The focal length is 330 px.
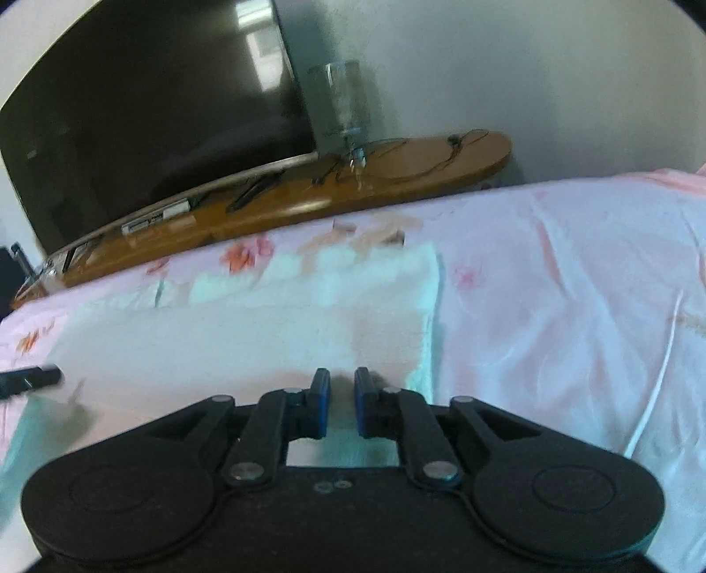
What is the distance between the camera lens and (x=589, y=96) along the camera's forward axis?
686mm

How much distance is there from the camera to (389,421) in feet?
0.325

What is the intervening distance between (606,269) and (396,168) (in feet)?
1.972

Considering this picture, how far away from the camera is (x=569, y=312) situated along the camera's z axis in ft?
0.563

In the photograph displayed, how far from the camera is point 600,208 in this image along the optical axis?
0.254 meters

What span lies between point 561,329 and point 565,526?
159mm

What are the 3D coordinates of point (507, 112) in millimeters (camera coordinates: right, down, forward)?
(485, -581, 795)

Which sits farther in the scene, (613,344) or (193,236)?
(193,236)

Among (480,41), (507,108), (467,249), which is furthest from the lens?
(507,108)

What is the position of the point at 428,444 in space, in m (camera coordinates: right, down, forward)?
(0.018, 0.032, 0.068)

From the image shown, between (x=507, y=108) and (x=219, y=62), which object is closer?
(x=219, y=62)

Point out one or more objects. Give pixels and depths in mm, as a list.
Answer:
- TV (145, 114): 651 mm
- white sticker (174, 213): 853 mm

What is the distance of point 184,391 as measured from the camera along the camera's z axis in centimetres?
17.6

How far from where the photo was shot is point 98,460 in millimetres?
49

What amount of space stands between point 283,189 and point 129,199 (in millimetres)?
518

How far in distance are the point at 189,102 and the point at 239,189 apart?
28.5cm

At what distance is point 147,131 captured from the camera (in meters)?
0.682

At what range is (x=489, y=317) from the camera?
18.6cm
